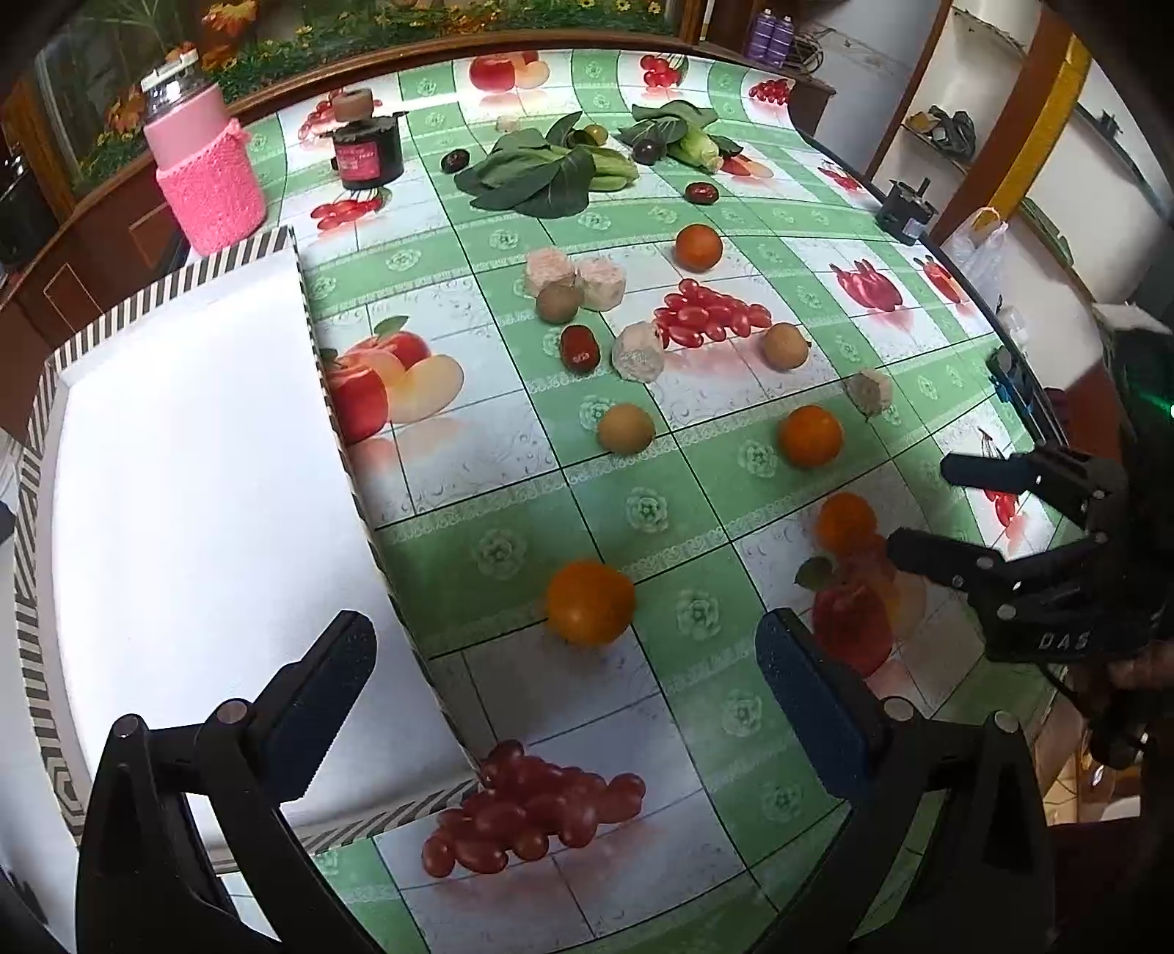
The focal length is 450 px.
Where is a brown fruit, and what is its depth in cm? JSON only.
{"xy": [626, 428], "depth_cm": 19.7}
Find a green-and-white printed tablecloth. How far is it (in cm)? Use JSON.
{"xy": [514, 470], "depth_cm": 20.1}
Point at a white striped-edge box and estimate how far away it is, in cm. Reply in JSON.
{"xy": [184, 470], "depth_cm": 17.4}
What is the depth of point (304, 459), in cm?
18.8
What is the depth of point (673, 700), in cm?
16.5
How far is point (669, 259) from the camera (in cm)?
27.4
